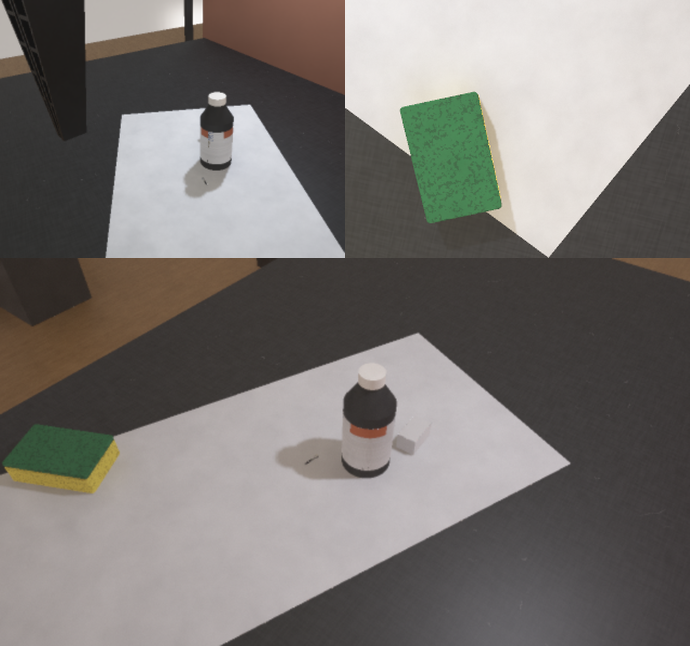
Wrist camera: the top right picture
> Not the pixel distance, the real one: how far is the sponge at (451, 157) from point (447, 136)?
That's roughly 0.02 m.
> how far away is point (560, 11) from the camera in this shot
Roughly 0.37 m from the viewpoint.
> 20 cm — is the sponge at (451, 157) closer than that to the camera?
No
